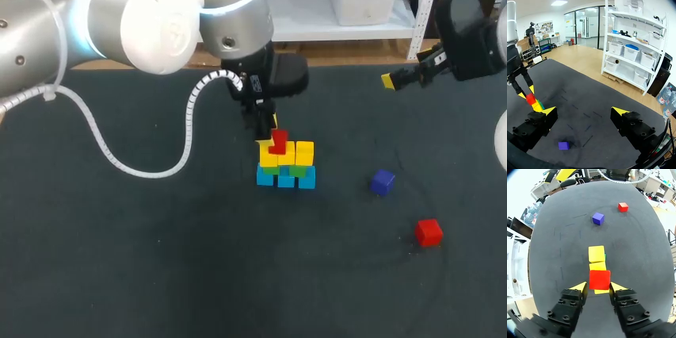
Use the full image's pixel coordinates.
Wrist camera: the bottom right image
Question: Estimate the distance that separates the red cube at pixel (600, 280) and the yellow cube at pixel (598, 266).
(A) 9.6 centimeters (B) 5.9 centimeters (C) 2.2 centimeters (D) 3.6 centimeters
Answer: D

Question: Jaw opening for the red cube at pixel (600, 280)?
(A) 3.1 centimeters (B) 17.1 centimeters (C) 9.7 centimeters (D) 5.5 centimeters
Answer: A

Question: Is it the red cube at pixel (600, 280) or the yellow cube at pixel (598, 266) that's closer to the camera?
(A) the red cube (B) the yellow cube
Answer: A

